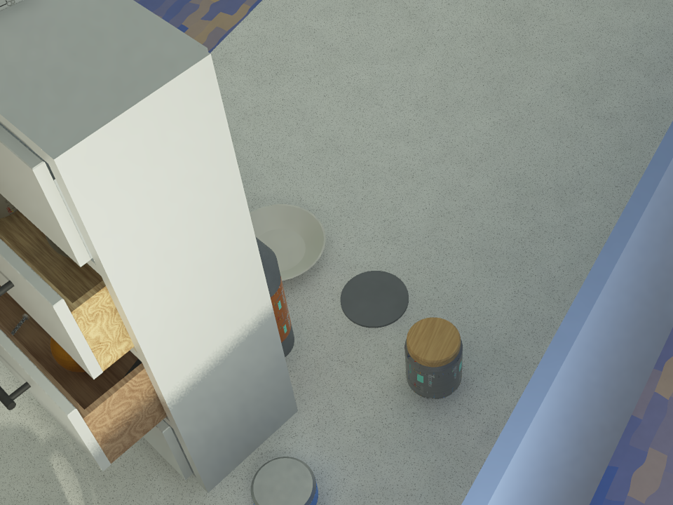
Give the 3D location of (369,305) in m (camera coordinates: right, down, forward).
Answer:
(0.049, 0.079, 1.409)

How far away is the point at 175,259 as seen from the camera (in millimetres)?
934

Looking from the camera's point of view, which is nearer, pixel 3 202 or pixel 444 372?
pixel 3 202

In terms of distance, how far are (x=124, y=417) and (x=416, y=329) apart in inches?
16.05

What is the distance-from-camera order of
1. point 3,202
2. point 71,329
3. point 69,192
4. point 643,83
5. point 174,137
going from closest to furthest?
point 69,192, point 174,137, point 71,329, point 3,202, point 643,83

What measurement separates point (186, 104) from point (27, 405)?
70.8 centimetres

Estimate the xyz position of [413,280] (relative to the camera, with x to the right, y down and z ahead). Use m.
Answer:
(0.117, 0.042, 1.436)

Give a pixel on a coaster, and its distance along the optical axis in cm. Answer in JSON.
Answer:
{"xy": [374, 299], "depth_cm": 141.5}

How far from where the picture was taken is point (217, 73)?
1.771 meters

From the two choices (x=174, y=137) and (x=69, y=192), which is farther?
(x=174, y=137)

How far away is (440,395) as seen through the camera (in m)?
1.292

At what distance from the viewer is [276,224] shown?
4.984 ft

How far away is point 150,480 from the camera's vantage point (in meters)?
1.268

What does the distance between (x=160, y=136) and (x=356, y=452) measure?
604 mm

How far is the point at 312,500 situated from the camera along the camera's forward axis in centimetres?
119.8

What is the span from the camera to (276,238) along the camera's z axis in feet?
4.937

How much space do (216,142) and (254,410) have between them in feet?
1.501

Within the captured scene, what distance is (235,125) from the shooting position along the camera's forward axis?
1.681 m
